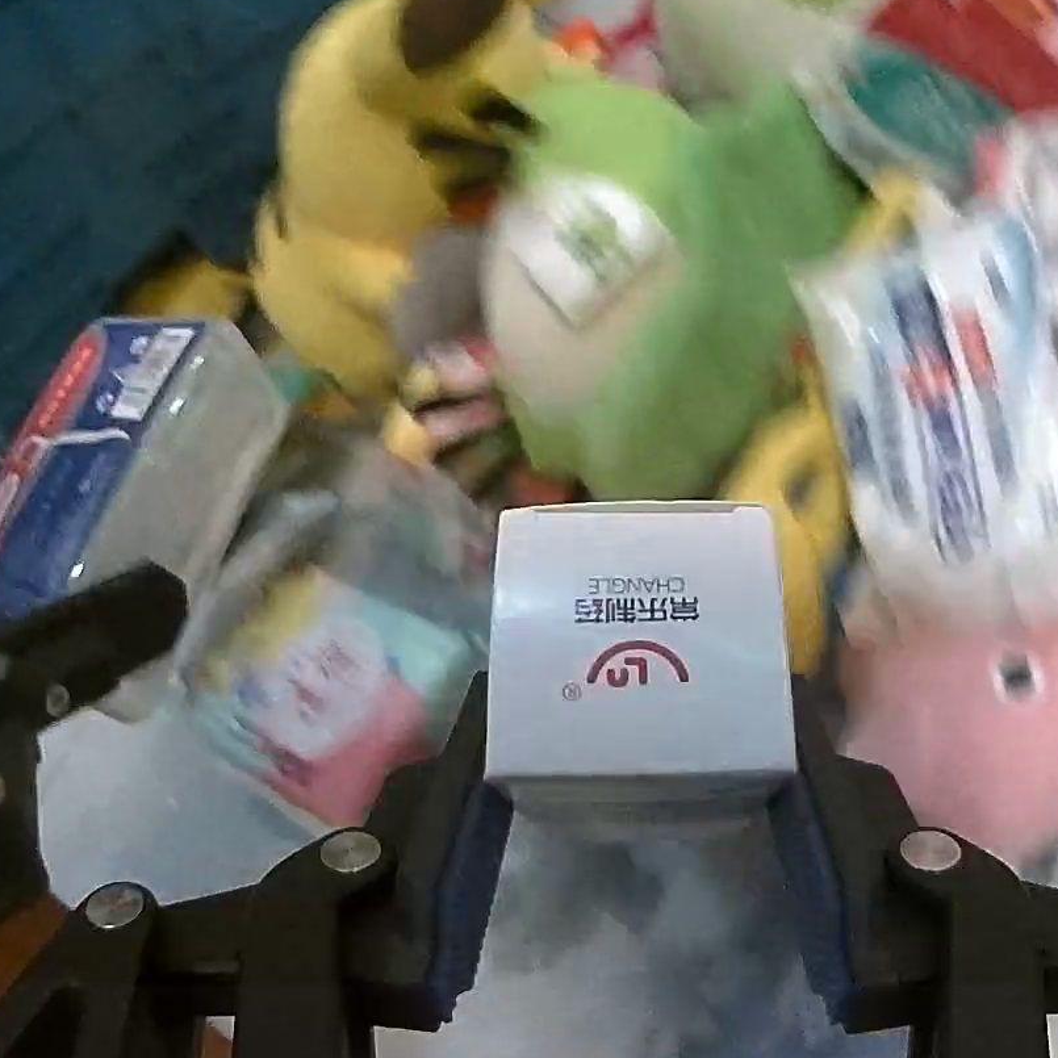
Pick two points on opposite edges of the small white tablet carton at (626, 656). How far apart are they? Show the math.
True span: about 3.6 cm
Opposite edges: (489, 656), (786, 656)
Apparent span = 786 - 489 = 297 px
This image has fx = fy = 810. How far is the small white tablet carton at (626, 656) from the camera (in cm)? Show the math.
Distance from the camera = focal length * true span / apparent span = 810 * 3.6 / 297 = 9.8 cm
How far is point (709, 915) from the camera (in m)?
0.244
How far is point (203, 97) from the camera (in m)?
0.369
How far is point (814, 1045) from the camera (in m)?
0.208
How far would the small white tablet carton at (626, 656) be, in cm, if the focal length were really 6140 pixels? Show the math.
Distance from the camera = focal length * true span / apparent span = 6140 * 3.6 / 297 = 74.4 cm
